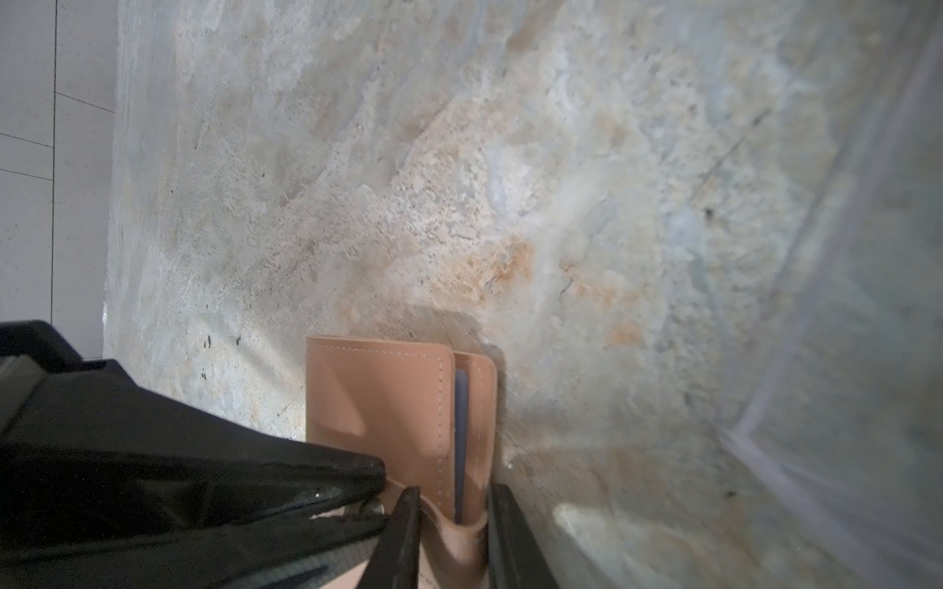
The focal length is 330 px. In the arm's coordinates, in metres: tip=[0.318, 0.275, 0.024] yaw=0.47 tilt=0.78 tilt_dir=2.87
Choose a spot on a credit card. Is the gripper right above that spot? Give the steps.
Credit card: pixel (461, 433)
Where the gripper would land: (470, 493)
Gap right in the picture ≈ -0.004 m
Gap up in the picture ≈ 0.016 m
Picture right, in the arm's axes = (cos(yaw), sin(yaw)) = (cos(0.47), sin(0.47)) = (0.892, 0.453)
Picture up, in the arm's axes = (-sin(yaw), cos(yaw)) = (-0.453, 0.892)
Move = gap right * picture right + gap up * picture up = -0.004 * (0.892, 0.453) + 0.016 * (-0.453, 0.892) = (-0.011, 0.012) m
Target = tip + move = (0.318, 0.275) + (-0.011, 0.012) = (0.307, 0.287) m
Distance to move = sqrt((-0.011)^2 + 0.012^2) = 0.016 m
Lined up (within 0.02 m)? 0.016 < 0.02, so yes
